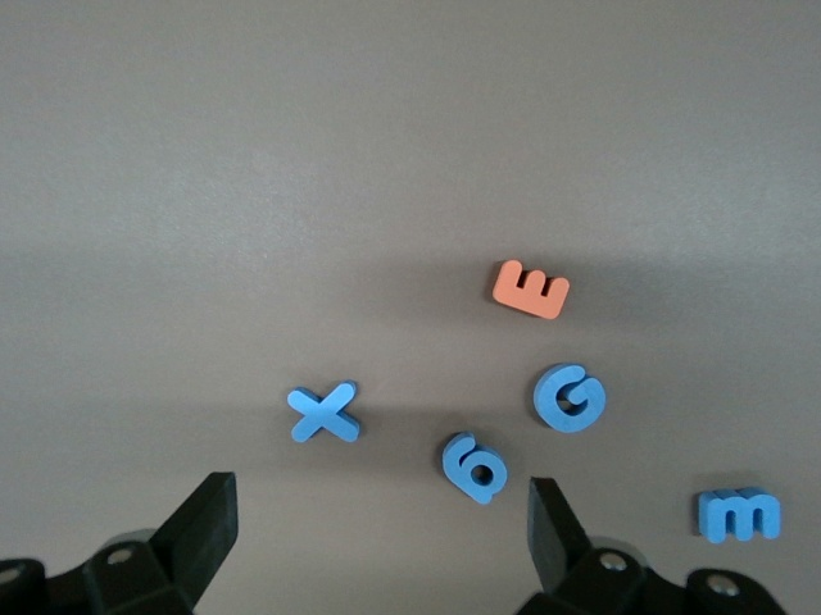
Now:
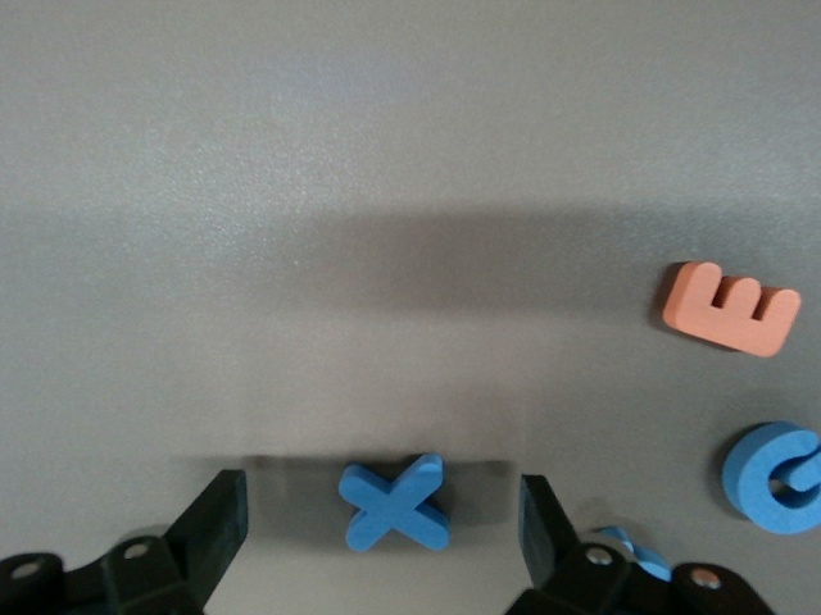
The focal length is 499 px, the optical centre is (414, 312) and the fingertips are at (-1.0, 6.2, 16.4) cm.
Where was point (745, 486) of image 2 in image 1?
[542, 402]
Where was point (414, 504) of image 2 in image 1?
[336, 410]
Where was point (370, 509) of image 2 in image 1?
[307, 413]
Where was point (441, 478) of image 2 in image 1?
[354, 394]
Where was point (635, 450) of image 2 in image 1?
[478, 380]
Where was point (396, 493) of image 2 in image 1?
[324, 402]
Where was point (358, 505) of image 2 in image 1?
[299, 410]
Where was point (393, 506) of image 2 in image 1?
[322, 411]
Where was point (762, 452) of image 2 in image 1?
[551, 380]
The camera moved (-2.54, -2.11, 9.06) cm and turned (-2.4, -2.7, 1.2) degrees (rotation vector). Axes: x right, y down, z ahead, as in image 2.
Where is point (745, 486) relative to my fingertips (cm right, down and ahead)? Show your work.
Same point in image 1: (542, 402)
Lens distortion: small
Corrected for the turn = (542, 402) rotated by (2.4, 2.7, -1.2) degrees = (568, 379)
Parallax in x = 568 − 745 = -177 px
Pixels from centre = 568 − 414 = 154 px
Depth = (focal length × move right − pixels from centre × move ahead) / parallax = (499 × (-2.54) − 154 × 9.06) / (-177) = (-1267.46 − 1395.24) / (-177) = -2662.7 / (-177) = 15.0 cm
Right of the camera ≈ 10.1 cm
Down from the camera ≈ 5.3 cm
Offset = (right, down, depth) − fingertips = (10.1, 5.3, 15.0) − (-1.0, 6.2, 16.4) = (11.1, -0.9, -1.4) cm
Between the fingers? no
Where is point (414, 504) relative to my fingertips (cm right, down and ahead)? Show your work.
Same point in image 1: (336, 410)
Lens distortion: small
Corrected for the turn = (336, 410) rotated by (2.4, 2.7, -1.2) degrees = (362, 389)
Parallax in y = 389 − 504 = -115 px
Pixels from centre = 389 − 312 = 77 px
Depth = (focal length × move down − pixels from centre × move ahead) / parallax = (499 × (-2.11) − 77 × 9.06) / (-115) = (-1052.89 − 697.62) / (-115) = -1750.51 / (-115) = 15.2 cm
Right of the camera = (x − centre x) × depth / focal length = (414 − 414) × 15.2 / 499 = 0.0 cm
Down from the camera = (y − centre y) × depth / focal length = (504 − 312) × 15.2 / 499 = 5.8 cm
Offset = (right, down, depth) − fingertips = (0.0, 5.8, 15.2) − (-1.0, 6.2, 16.4) = (1.0, -0.4, -1.2) cm
Between the fingers? yes
